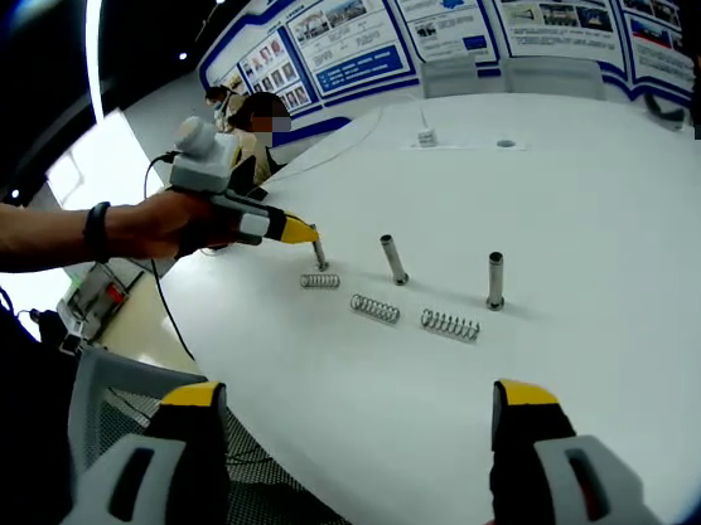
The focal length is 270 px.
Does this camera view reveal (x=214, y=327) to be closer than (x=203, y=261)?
Yes

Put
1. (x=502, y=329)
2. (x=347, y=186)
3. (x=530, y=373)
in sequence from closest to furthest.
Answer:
(x=530, y=373)
(x=502, y=329)
(x=347, y=186)

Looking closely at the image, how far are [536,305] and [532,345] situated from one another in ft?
0.13

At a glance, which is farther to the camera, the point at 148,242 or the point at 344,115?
the point at 344,115

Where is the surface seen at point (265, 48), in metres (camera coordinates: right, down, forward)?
(-1.067, -2.594, 2.320)

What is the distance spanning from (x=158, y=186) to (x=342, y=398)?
15.430ft

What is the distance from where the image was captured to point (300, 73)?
2.43m

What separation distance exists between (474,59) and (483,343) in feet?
6.68

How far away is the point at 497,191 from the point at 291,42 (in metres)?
3.05

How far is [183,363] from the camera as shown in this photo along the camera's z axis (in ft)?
4.88

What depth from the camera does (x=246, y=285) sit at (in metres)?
0.39

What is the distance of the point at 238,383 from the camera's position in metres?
0.26

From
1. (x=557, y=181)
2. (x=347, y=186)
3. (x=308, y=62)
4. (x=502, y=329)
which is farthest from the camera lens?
(x=308, y=62)

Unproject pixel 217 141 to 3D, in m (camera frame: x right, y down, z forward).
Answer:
(-0.134, -0.120, 0.222)

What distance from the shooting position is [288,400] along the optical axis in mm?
220

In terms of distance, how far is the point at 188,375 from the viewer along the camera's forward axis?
0.890ft

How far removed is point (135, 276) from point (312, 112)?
148.70 inches

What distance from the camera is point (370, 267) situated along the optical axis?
0.31 metres

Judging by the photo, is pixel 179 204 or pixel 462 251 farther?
pixel 462 251

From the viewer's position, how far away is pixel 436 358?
200 millimetres

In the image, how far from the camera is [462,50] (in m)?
1.43

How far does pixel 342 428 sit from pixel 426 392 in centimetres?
7.4

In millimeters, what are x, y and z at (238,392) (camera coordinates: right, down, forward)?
(-122, 140, 246)
